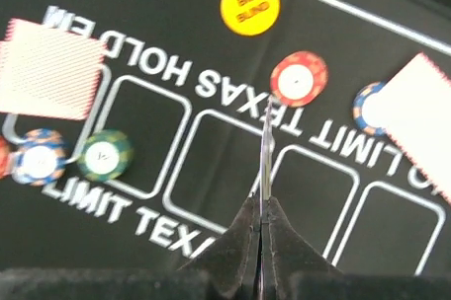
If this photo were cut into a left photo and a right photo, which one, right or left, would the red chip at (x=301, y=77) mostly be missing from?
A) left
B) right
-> A) left
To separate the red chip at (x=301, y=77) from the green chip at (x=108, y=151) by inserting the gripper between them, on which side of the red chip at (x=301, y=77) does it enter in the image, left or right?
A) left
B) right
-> A) left
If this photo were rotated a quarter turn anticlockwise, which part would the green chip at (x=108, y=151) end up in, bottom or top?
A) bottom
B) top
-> A) bottom
